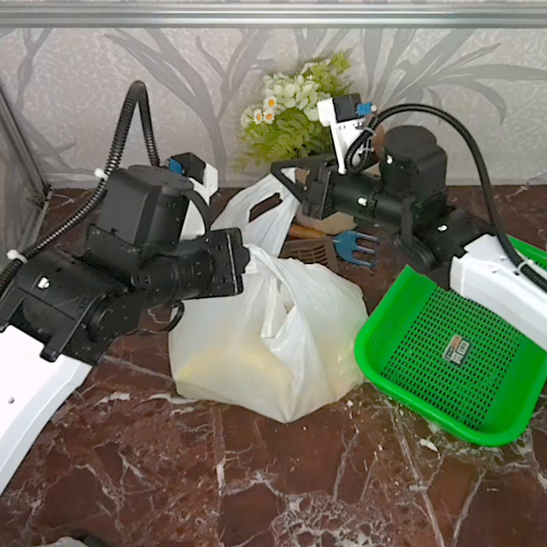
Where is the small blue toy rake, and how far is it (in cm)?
(342, 244), 111.3 cm
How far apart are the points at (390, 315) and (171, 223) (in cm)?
55.6
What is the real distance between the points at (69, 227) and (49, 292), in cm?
7.0
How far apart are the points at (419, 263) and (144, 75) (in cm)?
68.6
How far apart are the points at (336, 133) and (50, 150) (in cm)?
74.2
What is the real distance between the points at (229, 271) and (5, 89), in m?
0.745
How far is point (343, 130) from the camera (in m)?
0.698
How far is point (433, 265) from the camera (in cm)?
62.8
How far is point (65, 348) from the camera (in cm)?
40.8
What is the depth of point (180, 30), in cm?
100.8
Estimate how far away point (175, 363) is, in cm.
86.4
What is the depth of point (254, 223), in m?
0.772
